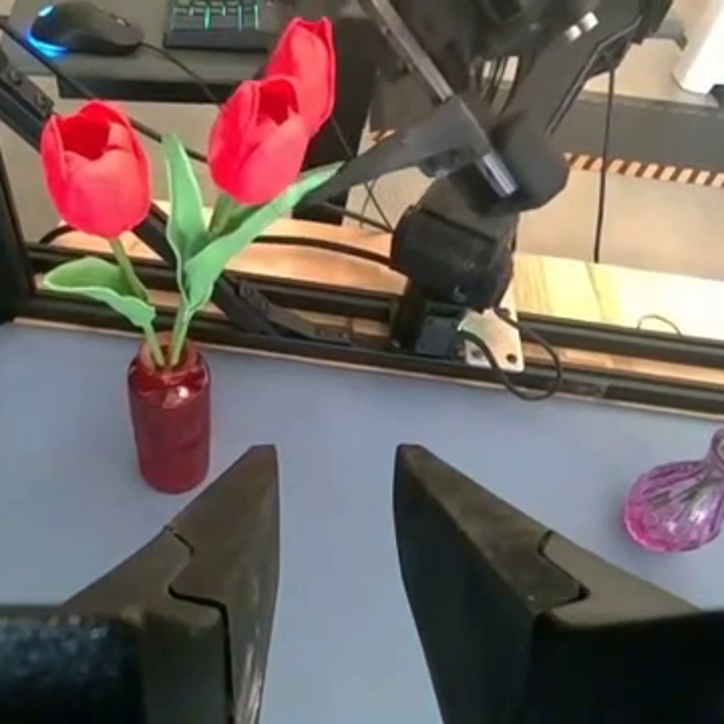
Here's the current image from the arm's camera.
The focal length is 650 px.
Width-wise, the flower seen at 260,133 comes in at 3.6 centimeters.
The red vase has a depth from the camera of 39.3 centimeters.
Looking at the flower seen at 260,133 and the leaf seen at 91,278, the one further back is the leaf.
